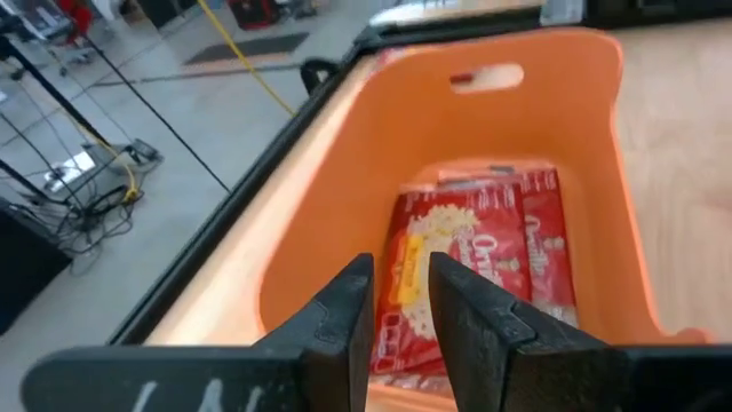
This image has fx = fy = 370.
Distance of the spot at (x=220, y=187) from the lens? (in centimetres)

Around 201.6 centimetres.

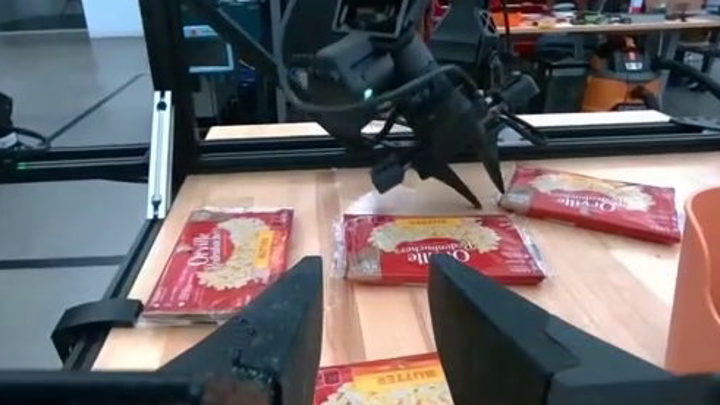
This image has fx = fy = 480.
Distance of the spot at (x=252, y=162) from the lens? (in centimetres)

Around 57.6 centimetres.

